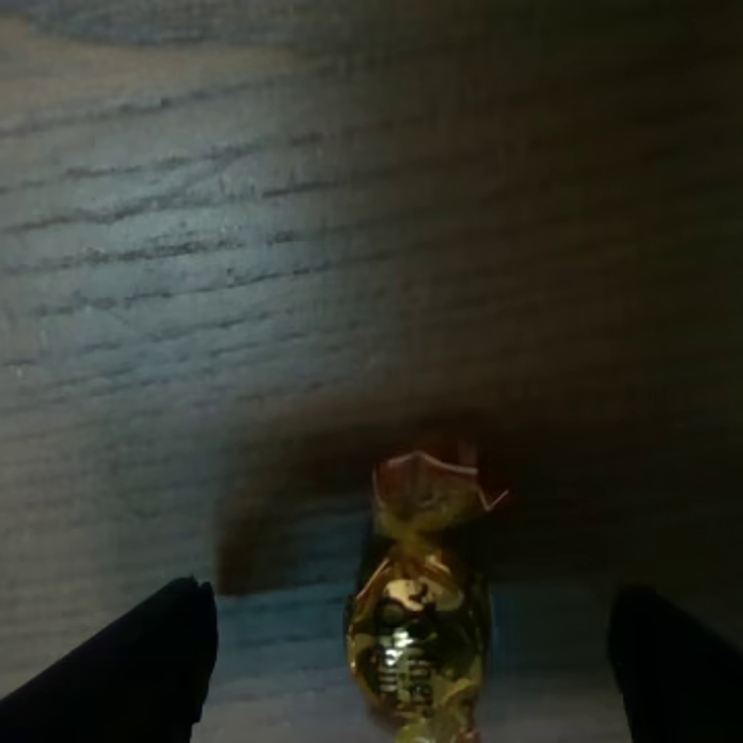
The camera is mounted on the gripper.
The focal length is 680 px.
Question: If I'm looking through this camera, how far away is the gold-wrapped candy at (422, 589)?
Answer: around 0.090 meters

